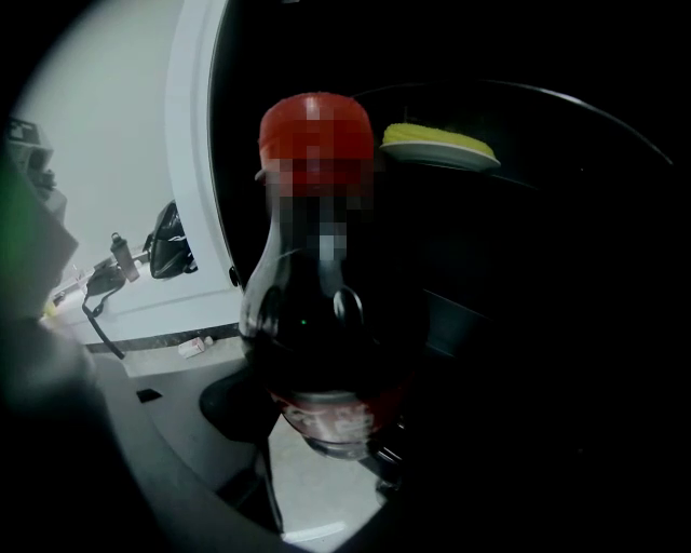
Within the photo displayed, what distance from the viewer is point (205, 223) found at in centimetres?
43.5

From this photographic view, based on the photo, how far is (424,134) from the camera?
0.533 ft

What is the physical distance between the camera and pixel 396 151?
0.188 metres

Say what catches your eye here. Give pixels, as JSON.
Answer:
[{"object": "red cap", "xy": [314, 130]}]

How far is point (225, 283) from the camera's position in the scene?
1.902 feet

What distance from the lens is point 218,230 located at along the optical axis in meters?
0.467

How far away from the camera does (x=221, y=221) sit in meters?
0.129

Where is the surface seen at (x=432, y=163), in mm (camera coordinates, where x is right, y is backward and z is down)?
(117, -183, -151)

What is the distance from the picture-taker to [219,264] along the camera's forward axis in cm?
52.8

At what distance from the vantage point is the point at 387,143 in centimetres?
19.1

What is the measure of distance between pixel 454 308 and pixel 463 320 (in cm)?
3.1

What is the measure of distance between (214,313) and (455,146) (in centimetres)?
96.6

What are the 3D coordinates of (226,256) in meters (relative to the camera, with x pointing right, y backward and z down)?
(-0.445, -0.523, -0.066)
